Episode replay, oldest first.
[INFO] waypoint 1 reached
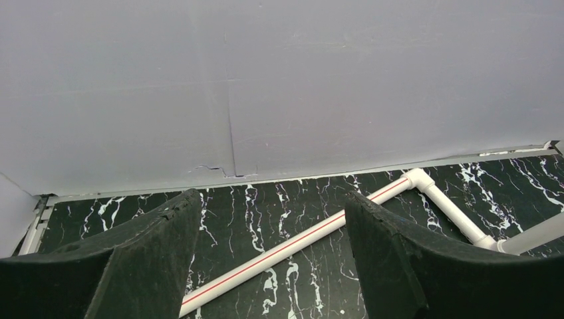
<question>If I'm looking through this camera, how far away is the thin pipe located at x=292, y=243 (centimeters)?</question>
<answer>49.3</answer>
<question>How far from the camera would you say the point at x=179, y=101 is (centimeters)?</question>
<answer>43.5</answer>
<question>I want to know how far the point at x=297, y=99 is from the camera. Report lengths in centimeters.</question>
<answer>46.3</answer>
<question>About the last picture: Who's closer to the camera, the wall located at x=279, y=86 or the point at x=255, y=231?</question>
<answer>wall located at x=279, y=86</answer>
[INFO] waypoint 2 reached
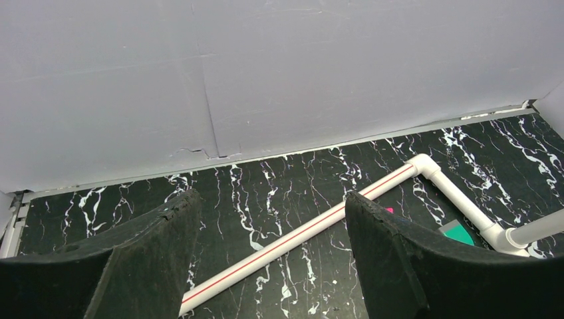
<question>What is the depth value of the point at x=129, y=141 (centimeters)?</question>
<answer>49.4</answer>
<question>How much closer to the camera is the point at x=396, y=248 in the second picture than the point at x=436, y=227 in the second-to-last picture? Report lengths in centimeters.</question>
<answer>45.5</answer>
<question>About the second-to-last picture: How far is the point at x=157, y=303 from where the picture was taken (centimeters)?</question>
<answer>9.5</answer>
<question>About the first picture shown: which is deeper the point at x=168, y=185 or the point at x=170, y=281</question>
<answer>point at x=168, y=185</answer>
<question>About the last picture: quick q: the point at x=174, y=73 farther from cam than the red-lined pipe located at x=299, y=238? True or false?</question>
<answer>false</answer>
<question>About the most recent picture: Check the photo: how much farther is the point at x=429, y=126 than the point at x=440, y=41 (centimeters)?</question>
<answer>17.0</answer>
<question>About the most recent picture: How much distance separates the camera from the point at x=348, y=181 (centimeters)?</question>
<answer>56.0</answer>
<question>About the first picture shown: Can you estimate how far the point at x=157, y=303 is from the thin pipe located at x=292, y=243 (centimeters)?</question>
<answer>41.5</answer>
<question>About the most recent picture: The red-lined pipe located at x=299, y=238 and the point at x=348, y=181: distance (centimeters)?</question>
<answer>15.9</answer>
